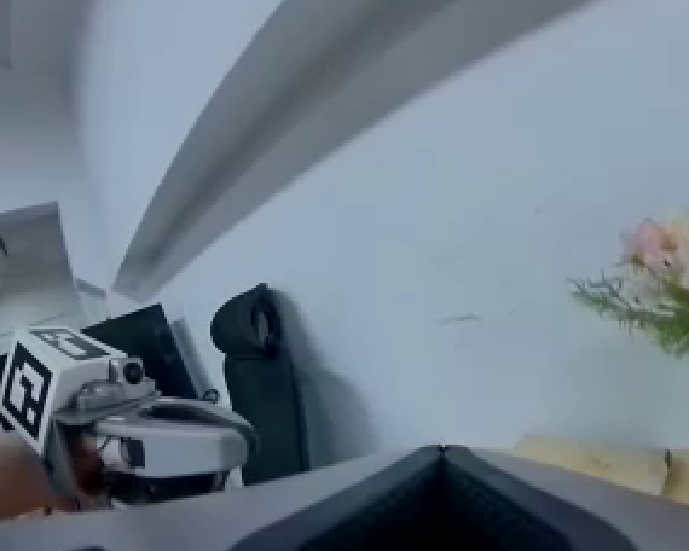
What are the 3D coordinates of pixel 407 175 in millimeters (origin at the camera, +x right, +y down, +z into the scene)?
(94, -158, 557)

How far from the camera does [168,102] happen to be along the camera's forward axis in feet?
2.65

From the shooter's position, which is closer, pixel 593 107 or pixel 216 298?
pixel 593 107

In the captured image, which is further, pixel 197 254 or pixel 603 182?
pixel 197 254

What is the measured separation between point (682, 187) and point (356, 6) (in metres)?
0.51

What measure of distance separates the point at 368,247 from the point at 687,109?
0.53 m

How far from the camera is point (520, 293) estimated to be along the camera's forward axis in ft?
1.51

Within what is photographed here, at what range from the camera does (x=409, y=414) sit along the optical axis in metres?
0.71

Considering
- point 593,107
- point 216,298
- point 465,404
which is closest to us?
point 593,107

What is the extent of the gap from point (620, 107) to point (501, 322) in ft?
1.09

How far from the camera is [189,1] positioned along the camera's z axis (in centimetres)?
64.1

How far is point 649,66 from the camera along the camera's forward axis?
0.867 ft

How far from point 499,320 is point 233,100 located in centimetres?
61.8

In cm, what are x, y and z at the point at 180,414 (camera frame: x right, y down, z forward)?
(-12.5, 10.1, 26.7)

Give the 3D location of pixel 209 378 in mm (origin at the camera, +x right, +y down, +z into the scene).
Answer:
(-622, 454, 1660)

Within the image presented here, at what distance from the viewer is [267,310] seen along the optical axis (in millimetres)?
967

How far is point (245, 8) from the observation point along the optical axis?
19.52 inches

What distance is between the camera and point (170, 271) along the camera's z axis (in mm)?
1666

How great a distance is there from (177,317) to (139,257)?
337 millimetres

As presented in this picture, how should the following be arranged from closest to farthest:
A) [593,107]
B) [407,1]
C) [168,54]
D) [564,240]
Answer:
[593,107] < [564,240] < [407,1] < [168,54]

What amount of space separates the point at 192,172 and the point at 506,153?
846 millimetres

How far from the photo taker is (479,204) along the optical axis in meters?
0.47

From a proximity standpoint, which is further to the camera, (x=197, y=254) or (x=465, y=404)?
(x=197, y=254)
